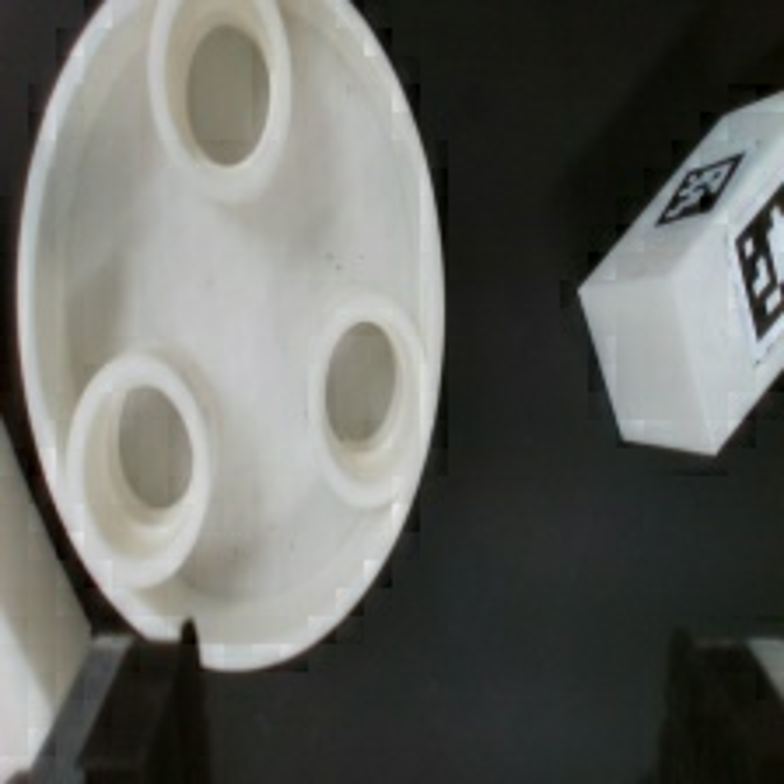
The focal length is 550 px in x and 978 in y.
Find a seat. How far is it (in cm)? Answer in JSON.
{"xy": [211, 316], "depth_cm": 15.2}
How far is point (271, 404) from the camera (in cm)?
15.8
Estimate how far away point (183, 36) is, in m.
0.135
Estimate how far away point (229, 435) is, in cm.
15.6
